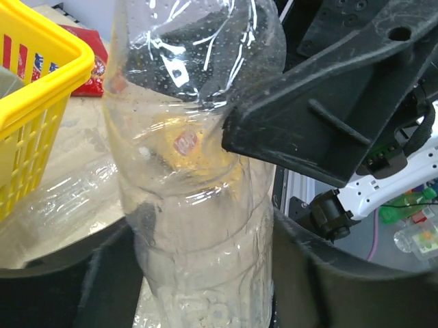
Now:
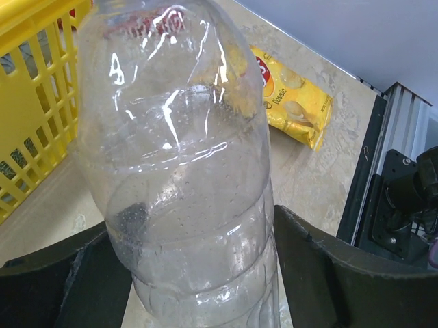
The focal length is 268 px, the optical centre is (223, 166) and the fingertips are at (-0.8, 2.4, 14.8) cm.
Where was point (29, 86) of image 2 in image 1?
[12, 150]
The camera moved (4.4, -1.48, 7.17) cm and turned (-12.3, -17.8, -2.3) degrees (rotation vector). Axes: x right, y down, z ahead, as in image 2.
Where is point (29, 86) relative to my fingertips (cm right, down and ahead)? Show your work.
Match in image 1: (12, 150)
Lens distortion: small
Without the rotation = (12, 150) rotated by (12.3, 17.8, 2.3) degrees = (120, 92)
Shift in x = 120 − 29 = 91 px
Pixels from centre = 120 − 223 = -103 px
Depth = (focal length × move right − pixels from centre × move ahead) / shift = (268 × 4.4 − (-103) × 7.17) / 91 = (1179.2 − (-738.51)) / 91 = 1917.71 / 91 = 21.1 cm
Right of the camera ≈ -15.6 cm
Down from the camera ≈ -6.4 cm
Offset = (right, down, depth) − fingertips = (-15.6, -6.4, 21.1) − (-0.8, 2.4, 14.8) = (-14.8, -8.8, 6.3) cm
If I closed now, would that point be between the fingertips? no
